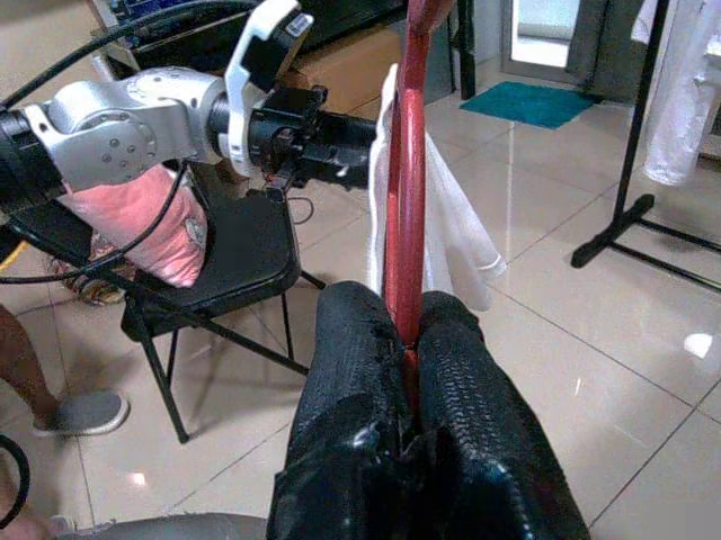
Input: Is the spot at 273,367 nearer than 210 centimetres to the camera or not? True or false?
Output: True.
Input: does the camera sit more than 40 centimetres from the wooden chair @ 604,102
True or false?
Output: I'd need a view that shows the wooden chair, and this one doesn't.
